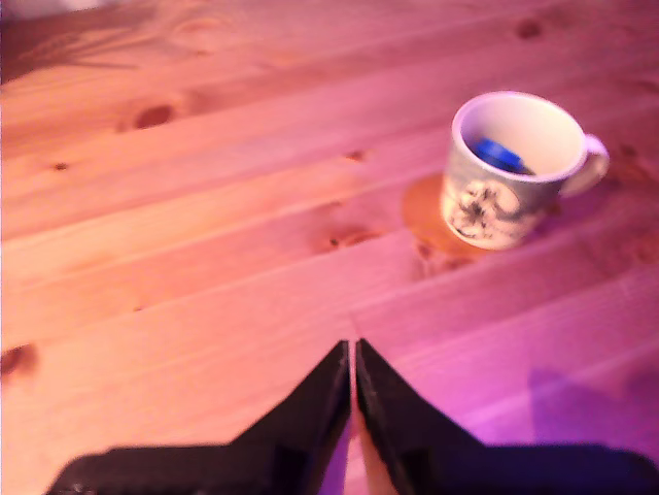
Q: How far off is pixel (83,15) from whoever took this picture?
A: about 53.0 cm
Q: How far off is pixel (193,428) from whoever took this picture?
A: about 27.6 cm
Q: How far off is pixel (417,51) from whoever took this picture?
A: about 49.1 cm
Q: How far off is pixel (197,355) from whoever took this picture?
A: about 30.2 cm
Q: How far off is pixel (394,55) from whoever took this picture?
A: about 48.7 cm
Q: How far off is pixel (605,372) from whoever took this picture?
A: about 29.6 cm
